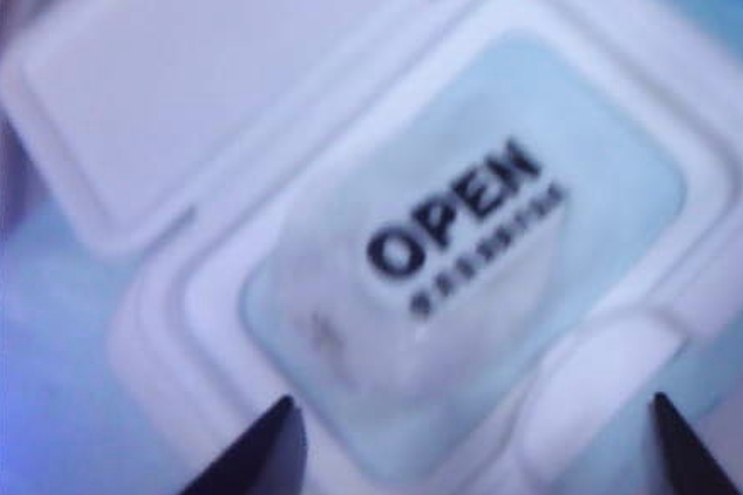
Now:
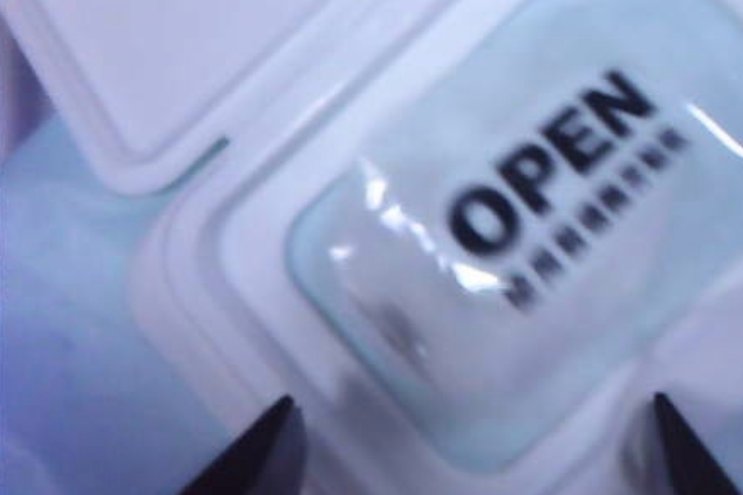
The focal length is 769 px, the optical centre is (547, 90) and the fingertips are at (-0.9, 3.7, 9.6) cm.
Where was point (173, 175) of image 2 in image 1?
[149, 239]
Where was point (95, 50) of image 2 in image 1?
[86, 140]
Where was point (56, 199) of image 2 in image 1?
[49, 267]
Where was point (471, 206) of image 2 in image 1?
[388, 241]
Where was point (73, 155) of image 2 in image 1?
[64, 228]
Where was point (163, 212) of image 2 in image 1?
[139, 271]
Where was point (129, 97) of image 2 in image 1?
[113, 178]
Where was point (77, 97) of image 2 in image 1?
[67, 177]
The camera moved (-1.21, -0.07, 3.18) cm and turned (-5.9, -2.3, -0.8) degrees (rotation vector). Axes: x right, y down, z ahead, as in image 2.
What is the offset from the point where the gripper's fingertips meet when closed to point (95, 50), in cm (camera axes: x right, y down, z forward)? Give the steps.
Match in image 1: (86, 140)
Lens distortion: small
Corrected for the turn = (86, 140) rotated by (5.9, 2.3, 0.8) degrees = (127, 54)
Parallax in x = 127 - 95 = 32 px
Pixels from centre = 127 - 547 = -420 px
Depth = (focal length × move right - pixels from centre × move ahead) / parallax = (769 × (-1.21) - (-420) × 3.18) / 32 = (-930.49 - (-1335.6)) / 32 = 405.11 / 32 = 12.7 cm
Right of the camera = (x - centre x) × depth / focal length = (95 - 547) × 12.7 / 769 = -7.5 cm
Down from the camera = (y - centre y) × depth / focal length = (50 - 90) × 12.7 / 769 = -0.7 cm
From the fingertips = (right, down, depth) - fingertips = (-7.5, -0.7, 12.7) - (-0.9, 3.7, 9.6) = (-6.6, -4.4, 3.1) cm
If I closed now, would that point be between the fingertips? no
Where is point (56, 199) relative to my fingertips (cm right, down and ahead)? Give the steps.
Match in image 1: (49, 267)
Lens distortion: small
Corrected for the turn = (49, 267) rotated by (5.9, 2.3, 0.8) degrees = (98, 176)
Parallax in x = 98 - 56 = 42 px
Pixels from centre = 98 - 547 = -449 px
Depth = (focal length × move right - pixels from centre × move ahead) / parallax = (769 × (-1.21) - (-449) × 3.18) / 42 = (-930.49 - (-1427.82)) / 42 = 497.33 / 42 = 11.8 cm
Right of the camera = (x - centre x) × depth / focal length = (56 - 547) × 11.8 / 769 = -7.5 cm
Down from the camera = (y - centre y) × depth / focal length = (199 - 90) × 11.8 / 769 = 1.7 cm
From the fingertips = (right, down, depth) - fingertips = (-7.5, 1.7, 11.8) - (-0.9, 3.7, 9.6) = (-6.6, -2.0, 2.2) cm
If I closed now, would that point be between the fingertips? no
